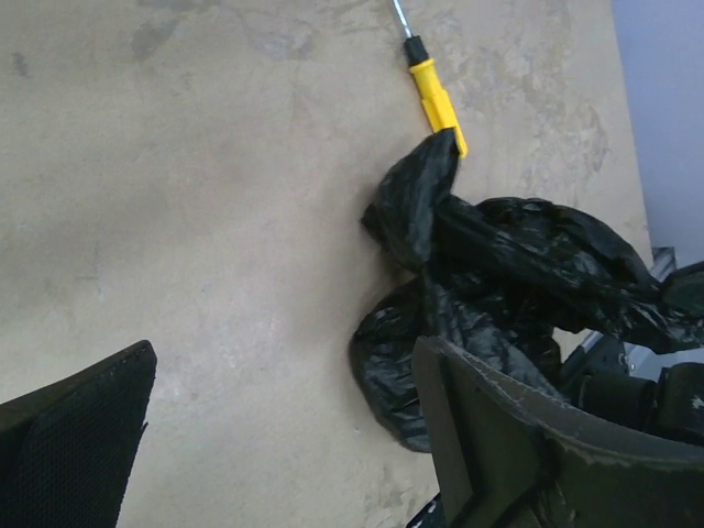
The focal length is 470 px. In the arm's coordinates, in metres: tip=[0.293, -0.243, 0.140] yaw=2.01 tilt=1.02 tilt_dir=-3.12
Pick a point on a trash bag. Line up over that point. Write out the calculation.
Trash bag: pixel (525, 270)
Going straight down, the gripper lands at: (166, 322)
Offset right in the image ~ 0.169 m
Offset up in the image ~ 0.030 m
Image right, in the arm's axes = (cos(yaw), sin(yaw)) = (cos(2.01), sin(2.01)) = (-0.425, 0.905)
Image up, in the arm's axes = (-sin(yaw), cos(yaw)) = (-0.905, -0.425)
Move = offset right * image right + offset up * image up = 0.169 * (-0.425, 0.905) + 0.030 * (-0.905, -0.425) = (-0.099, 0.140) m
Goal = tip + move = (0.293, -0.243) + (-0.099, 0.140) = (0.194, -0.103) m
Length of the move = sqrt((-0.099)**2 + 0.140**2) = 0.171 m
Lined up to begin with (within 0.02 m)? 0.171 >= 0.02, so no
